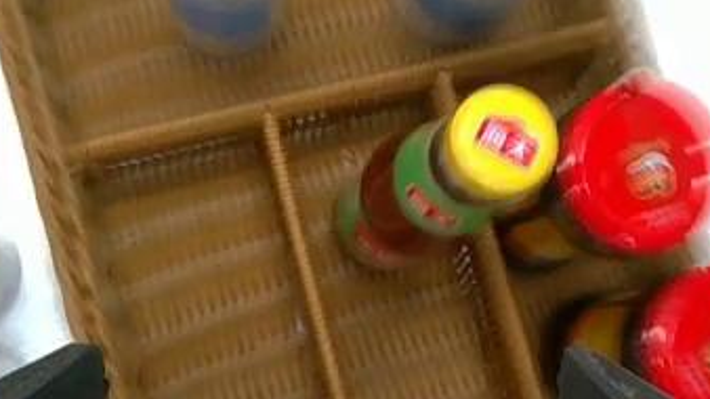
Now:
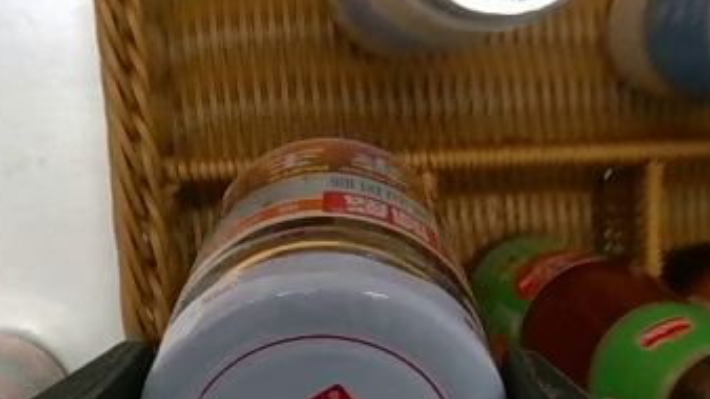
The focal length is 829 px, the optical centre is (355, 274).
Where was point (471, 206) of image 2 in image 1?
[327, 162]
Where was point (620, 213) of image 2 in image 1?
hidden
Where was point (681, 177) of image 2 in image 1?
hidden
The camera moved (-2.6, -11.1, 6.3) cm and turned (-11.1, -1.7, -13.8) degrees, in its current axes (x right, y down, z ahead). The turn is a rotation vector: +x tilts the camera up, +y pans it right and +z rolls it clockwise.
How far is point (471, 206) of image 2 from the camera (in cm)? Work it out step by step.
Match in image 1: (327, 162)
Lens distortion: small
Corrected for the turn = (327, 162) rotated by (11.1, 1.7, 13.8) degrees = (399, -7)
Shift in y = -7 − 206 = -213 px
Pixels from centre = -7 − 274 = -281 px
Depth = (focal length × move down − pixels from centre × move ahead) / shift = (829 × (-11.1) − (-281) × 6.3) / (-213) = (-9201.9 − (-1770.3)) / (-213) = -7431.6 / (-213) = 34.9 cm
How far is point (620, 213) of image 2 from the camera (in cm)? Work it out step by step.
Match in image 1: hidden, so can't triangulate
Estimated depth ≈ 32.7 cm
